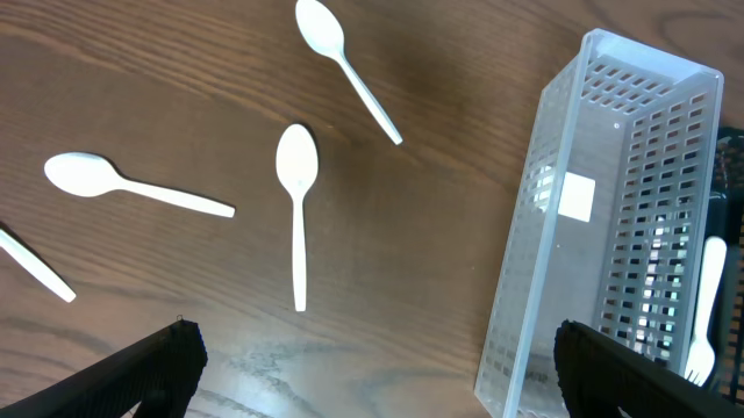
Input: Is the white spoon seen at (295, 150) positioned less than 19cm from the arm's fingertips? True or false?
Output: False
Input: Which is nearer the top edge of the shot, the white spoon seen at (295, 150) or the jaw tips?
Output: The white spoon seen at (295, 150)
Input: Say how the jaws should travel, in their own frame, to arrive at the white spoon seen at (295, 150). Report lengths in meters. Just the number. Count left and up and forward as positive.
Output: 0.074, -0.033, 0.269
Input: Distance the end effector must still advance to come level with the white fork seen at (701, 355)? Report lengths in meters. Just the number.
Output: 0.195
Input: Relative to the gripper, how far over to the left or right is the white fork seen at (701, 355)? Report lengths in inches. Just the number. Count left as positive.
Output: -12.5
